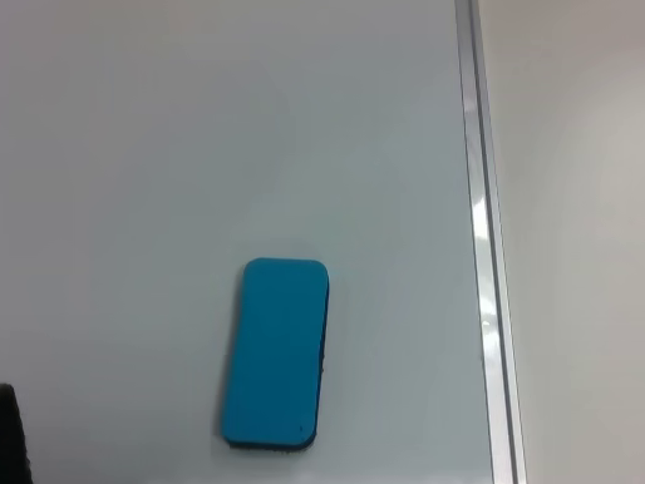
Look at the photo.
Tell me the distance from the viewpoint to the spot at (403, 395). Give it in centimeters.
42.7 cm or so.
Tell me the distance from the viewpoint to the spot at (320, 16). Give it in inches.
That's 23.6 in.
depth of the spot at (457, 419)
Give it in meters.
The camera is 0.419 m from the spot at (457, 419).
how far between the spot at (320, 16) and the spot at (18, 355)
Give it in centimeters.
roughly 33.4 cm
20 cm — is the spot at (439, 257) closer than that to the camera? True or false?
false
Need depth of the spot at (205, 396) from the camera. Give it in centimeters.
The camera is 42.9 cm from the spot at (205, 396).
